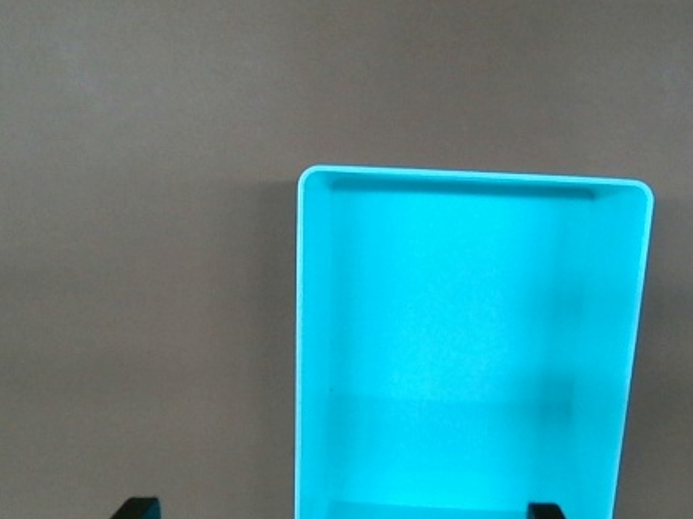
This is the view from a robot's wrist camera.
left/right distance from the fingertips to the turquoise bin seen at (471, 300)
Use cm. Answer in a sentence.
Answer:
To line the gripper up with the turquoise bin seen at (471, 300), it needs to move 8.3 cm right.
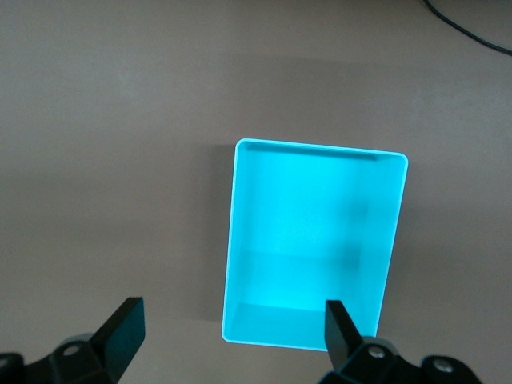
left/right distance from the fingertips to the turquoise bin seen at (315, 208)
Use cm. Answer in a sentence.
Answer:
To line the gripper up with the turquoise bin seen at (315, 208), it needs to move 11.5 cm right.
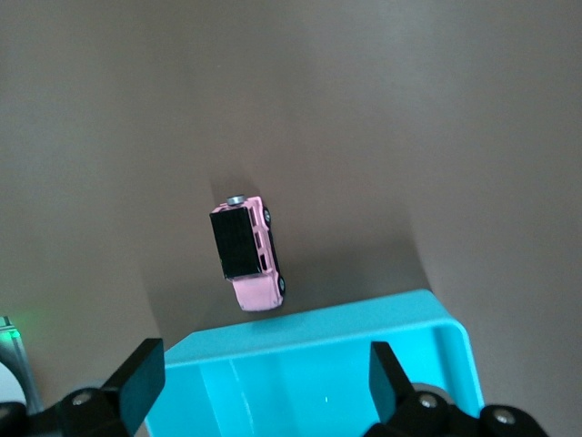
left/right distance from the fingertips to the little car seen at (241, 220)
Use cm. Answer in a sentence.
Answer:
To line the gripper up with the little car seen at (241, 220), it needs to move 3.9 cm left.
